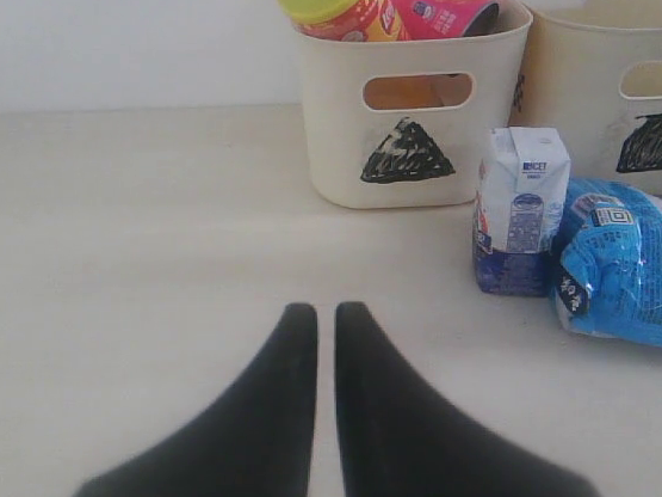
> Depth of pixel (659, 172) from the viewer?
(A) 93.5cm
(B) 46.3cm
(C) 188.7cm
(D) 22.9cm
B
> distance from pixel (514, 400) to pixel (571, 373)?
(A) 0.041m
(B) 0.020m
A
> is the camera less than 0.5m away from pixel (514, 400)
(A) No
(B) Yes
B
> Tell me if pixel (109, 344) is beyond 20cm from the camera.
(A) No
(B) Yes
B
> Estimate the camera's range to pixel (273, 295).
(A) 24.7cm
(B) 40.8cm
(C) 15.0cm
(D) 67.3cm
B
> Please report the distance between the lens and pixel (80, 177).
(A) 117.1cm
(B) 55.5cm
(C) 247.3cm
B
